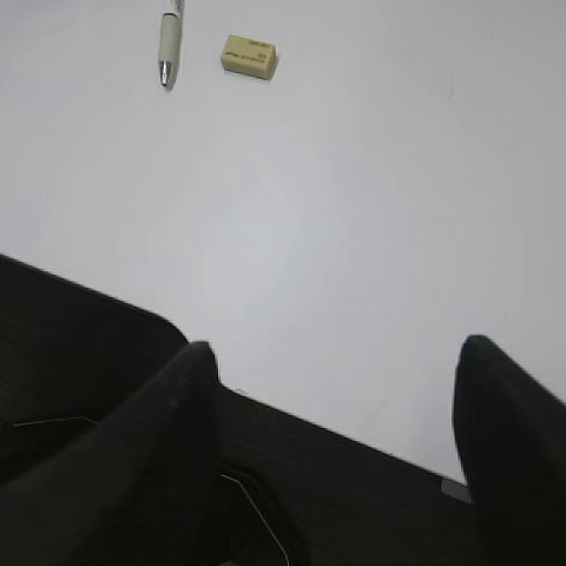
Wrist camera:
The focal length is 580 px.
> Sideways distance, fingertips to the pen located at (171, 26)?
I'd say 0.107 metres left.
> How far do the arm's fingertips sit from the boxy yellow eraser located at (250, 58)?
Close to 0.310 metres.
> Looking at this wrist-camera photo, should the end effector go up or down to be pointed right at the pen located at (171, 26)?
Up in the wrist-cam view.
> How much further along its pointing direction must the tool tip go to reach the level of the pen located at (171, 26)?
Around 0.325 metres forward.
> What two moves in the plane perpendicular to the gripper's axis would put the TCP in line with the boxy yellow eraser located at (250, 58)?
It's 0.053 metres left and 0.037 metres up.
